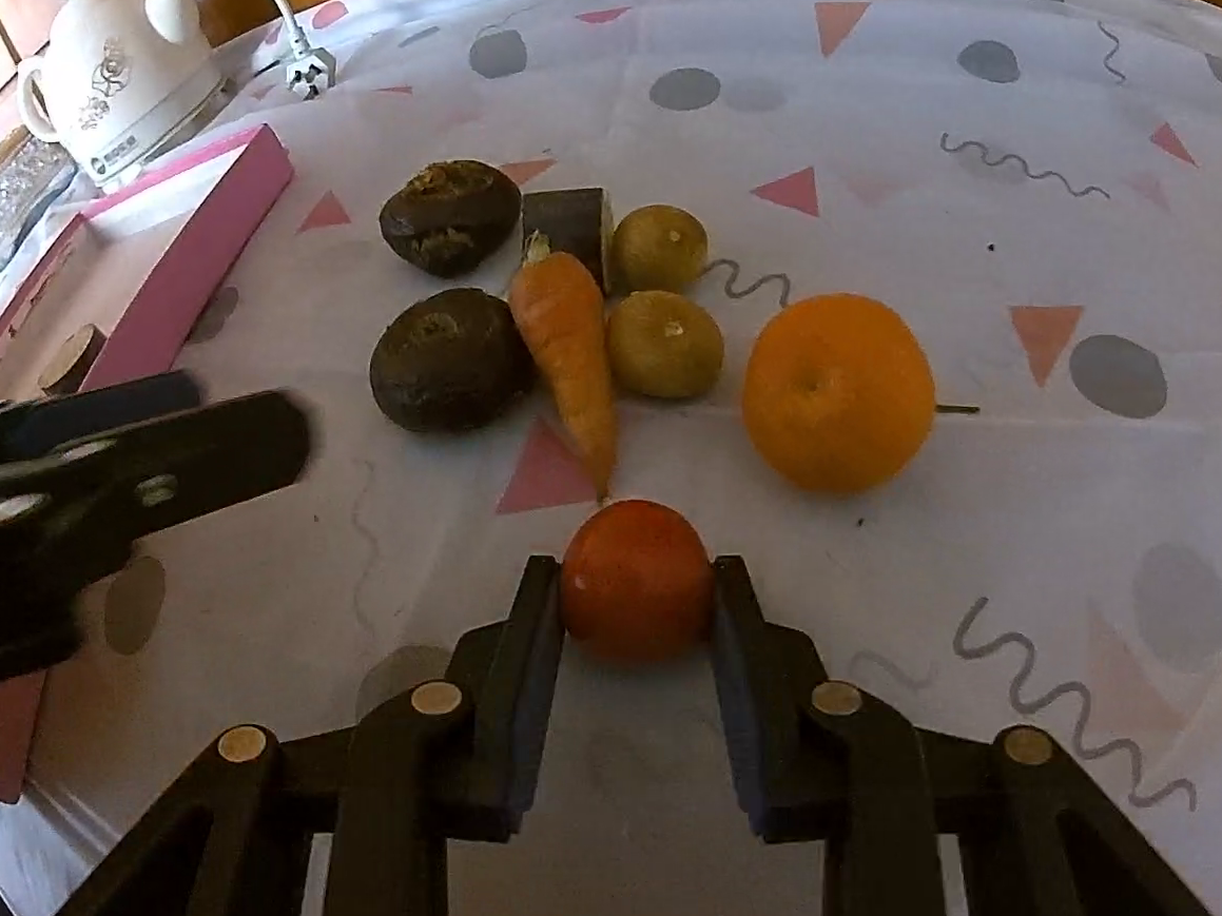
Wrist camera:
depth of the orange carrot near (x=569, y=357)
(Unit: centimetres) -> 14.6 cm
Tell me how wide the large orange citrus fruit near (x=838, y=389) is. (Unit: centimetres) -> 3.9 cm
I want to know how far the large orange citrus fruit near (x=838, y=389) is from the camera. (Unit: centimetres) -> 11.7 cm
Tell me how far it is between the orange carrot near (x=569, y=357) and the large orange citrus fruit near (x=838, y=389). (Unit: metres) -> 0.061 m
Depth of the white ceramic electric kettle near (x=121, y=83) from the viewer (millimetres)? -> 321 mm
